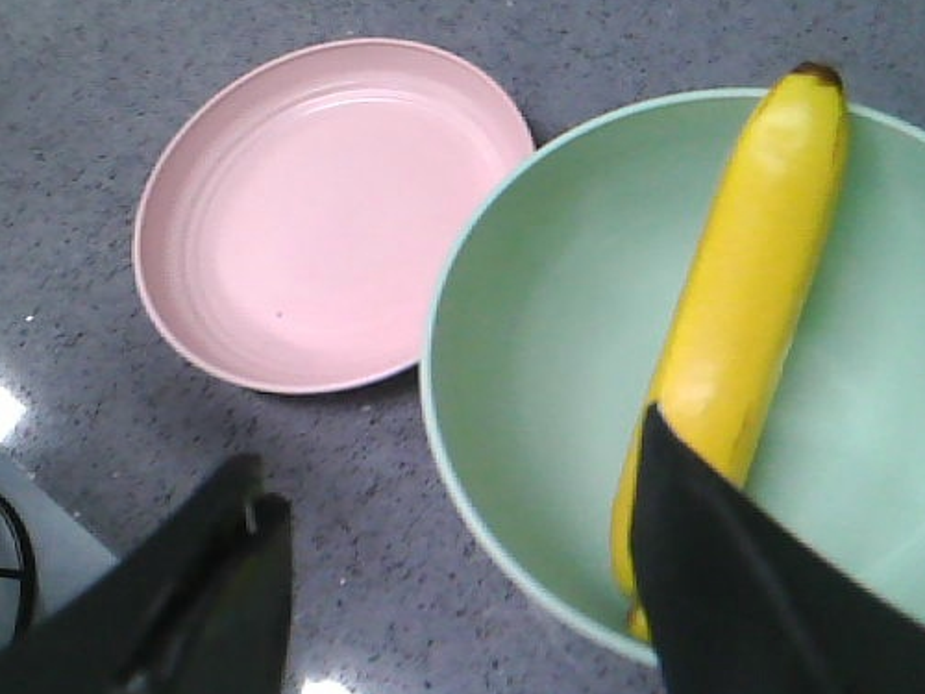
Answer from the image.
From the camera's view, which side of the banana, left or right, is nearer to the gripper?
left
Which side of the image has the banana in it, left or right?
right
